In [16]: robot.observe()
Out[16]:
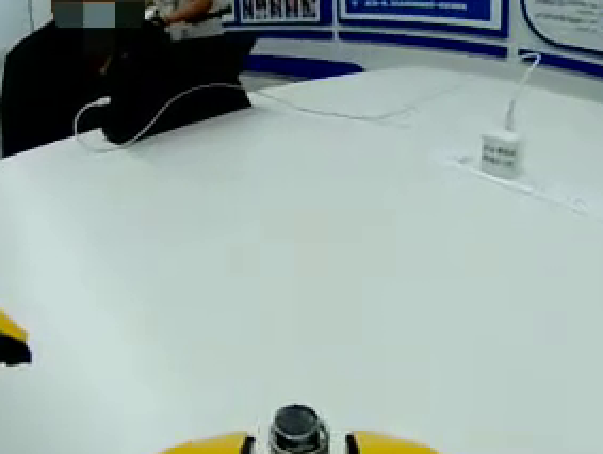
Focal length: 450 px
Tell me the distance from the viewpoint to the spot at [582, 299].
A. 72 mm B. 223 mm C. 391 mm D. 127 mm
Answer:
B. 223 mm
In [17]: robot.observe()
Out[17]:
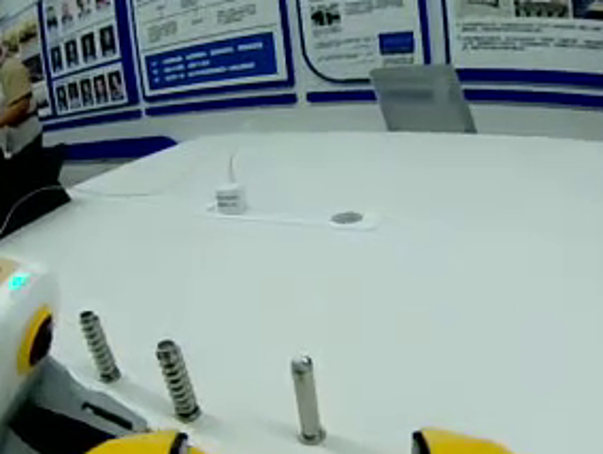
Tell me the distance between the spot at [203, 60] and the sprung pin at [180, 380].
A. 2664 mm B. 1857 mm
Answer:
A. 2664 mm
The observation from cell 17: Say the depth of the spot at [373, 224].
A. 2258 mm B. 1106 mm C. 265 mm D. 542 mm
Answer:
D. 542 mm
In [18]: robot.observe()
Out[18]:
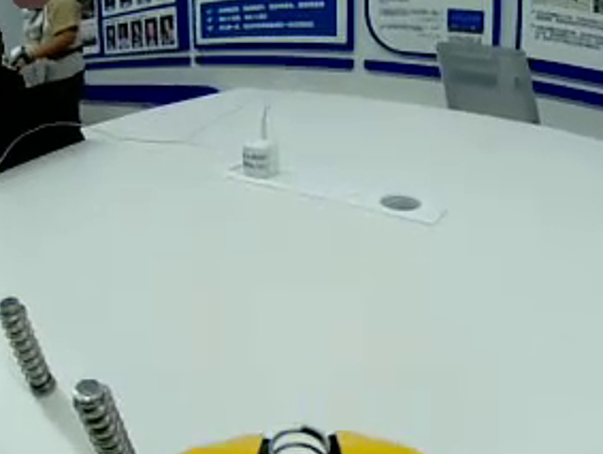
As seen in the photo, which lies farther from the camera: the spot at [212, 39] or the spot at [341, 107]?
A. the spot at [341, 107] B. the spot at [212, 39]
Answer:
B. the spot at [212, 39]
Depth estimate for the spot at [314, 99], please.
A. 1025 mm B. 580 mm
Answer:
A. 1025 mm
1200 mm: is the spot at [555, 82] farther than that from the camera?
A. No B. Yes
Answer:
B. Yes
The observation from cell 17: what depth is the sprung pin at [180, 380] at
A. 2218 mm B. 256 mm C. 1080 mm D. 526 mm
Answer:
B. 256 mm
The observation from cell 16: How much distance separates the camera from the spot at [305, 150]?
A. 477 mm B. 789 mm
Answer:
A. 477 mm
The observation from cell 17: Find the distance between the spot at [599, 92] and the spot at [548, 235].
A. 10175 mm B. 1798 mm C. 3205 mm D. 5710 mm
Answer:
B. 1798 mm
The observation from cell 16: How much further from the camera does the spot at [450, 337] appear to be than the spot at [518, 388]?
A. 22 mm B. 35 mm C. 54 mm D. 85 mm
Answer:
B. 35 mm
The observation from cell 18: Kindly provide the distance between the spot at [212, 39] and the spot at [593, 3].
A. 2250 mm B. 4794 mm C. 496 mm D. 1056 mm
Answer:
A. 2250 mm
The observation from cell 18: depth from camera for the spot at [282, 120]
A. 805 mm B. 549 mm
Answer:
A. 805 mm
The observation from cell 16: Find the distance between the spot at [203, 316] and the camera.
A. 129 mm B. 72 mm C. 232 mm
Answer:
C. 232 mm
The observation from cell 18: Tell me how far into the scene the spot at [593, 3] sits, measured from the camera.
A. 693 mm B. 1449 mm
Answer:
B. 1449 mm
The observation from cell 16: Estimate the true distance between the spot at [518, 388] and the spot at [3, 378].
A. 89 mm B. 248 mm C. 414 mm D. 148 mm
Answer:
B. 248 mm
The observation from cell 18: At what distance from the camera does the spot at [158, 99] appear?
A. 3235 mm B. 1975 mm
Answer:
A. 3235 mm
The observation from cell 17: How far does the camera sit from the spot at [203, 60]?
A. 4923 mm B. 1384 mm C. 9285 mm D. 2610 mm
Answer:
D. 2610 mm
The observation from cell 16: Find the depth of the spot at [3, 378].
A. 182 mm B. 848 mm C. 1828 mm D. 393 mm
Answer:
A. 182 mm
